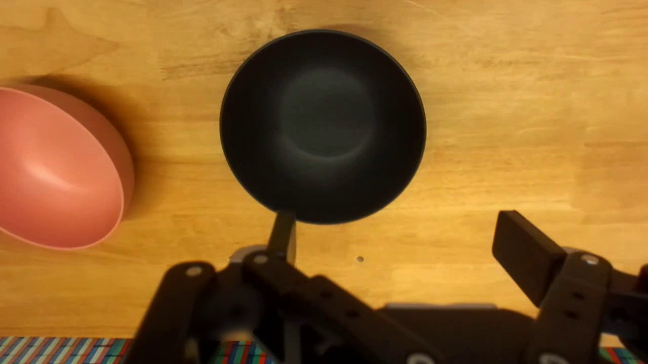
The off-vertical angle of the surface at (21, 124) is 56 degrees.
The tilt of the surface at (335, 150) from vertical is 80 degrees.
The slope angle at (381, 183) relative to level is 68 degrees.
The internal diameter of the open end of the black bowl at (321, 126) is 15.9 cm.
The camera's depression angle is 61 degrees.
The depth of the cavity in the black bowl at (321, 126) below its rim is 6.2 cm.
